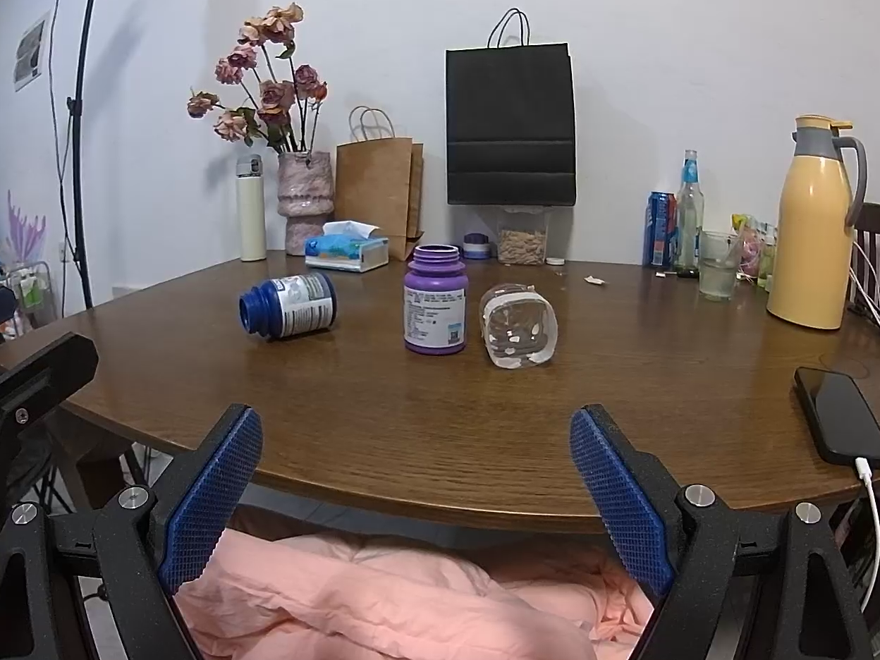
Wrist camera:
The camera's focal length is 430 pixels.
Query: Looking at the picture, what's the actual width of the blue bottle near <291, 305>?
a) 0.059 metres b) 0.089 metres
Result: a)
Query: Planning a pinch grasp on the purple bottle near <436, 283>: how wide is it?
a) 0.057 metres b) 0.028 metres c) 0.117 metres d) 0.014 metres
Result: a)
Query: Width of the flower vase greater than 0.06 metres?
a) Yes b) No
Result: a)
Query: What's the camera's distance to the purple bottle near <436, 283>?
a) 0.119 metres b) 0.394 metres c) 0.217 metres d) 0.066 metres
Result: b)
